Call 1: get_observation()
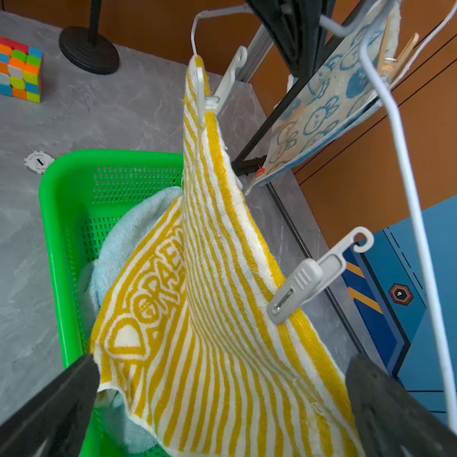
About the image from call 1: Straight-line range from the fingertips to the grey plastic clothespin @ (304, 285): 3.0 inches.
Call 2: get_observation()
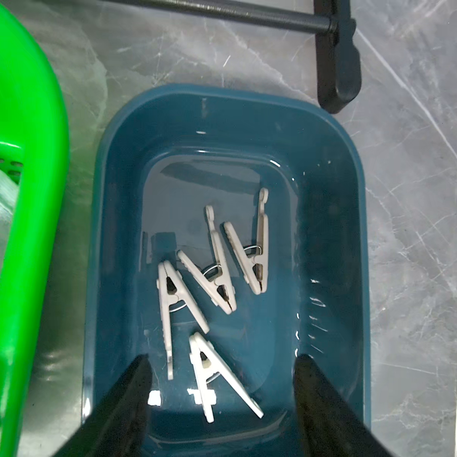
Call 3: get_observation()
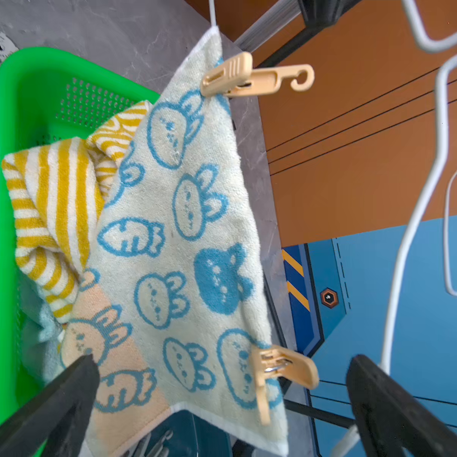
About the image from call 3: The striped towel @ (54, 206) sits 8.0 inches from the gripper's fingertips.
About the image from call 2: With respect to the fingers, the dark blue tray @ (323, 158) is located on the right.
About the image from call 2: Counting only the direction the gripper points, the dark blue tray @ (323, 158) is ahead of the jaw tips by 5.0 inches.
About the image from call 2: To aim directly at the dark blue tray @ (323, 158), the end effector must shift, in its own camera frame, up.
